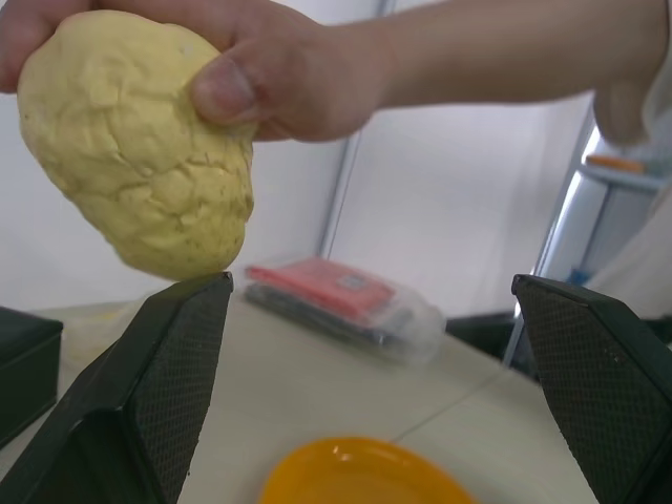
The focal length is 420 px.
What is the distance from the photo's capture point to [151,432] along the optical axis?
62 millimetres

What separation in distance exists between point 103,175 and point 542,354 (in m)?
0.109

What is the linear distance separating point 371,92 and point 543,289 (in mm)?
116

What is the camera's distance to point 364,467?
0.387m

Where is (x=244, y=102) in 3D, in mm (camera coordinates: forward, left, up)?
(108, 24, 39)

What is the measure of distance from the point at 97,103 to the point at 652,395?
0.390ft

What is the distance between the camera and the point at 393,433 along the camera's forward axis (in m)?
0.457

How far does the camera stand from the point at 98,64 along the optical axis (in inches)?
3.68

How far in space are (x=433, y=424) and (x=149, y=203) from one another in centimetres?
47.2

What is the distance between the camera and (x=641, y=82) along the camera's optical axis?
25.5cm

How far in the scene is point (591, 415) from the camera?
0.073m

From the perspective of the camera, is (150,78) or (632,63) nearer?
(150,78)

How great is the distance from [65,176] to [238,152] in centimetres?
4.4

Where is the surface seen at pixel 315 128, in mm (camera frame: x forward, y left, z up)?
(151, 7, 45)

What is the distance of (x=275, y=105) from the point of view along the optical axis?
0.119m

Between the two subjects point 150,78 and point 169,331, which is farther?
point 150,78

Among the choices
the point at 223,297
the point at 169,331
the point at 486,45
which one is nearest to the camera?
the point at 169,331

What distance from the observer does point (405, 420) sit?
1.597 feet

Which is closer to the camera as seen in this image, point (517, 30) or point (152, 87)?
point (152, 87)

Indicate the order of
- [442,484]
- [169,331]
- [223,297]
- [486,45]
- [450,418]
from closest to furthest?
[169,331] → [223,297] → [486,45] → [442,484] → [450,418]

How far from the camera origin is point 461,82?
219mm

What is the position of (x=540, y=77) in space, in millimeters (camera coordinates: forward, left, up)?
(228, -113, 98)

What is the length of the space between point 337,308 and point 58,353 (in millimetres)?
371
